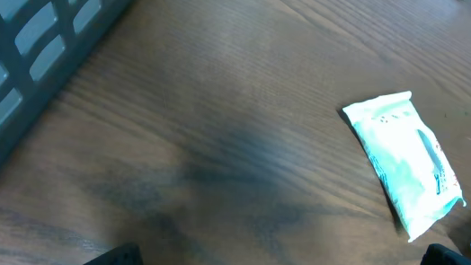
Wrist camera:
Q: What depth would a depth sensor at the camera report for the white wipes pack at pixel 404,152?
A: 245mm
Q: How wide does the white wipes pack at pixel 404,152 measure?
A: 59mm
Q: Sanity check: how long is the white wipes pack at pixel 404,152 really?
A: 119mm
